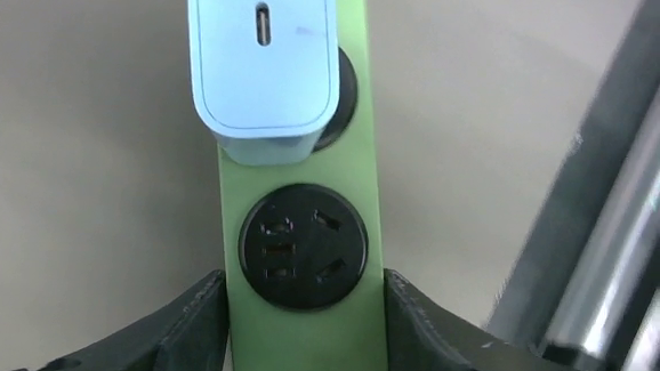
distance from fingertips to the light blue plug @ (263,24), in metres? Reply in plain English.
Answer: Measured from the fingertips, the light blue plug @ (263,24) is 0.083 m away.
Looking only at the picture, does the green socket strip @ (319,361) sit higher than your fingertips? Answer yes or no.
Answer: No.
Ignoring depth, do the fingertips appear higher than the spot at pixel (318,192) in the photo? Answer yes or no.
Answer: No.
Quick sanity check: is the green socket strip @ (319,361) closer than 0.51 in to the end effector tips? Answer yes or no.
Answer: no
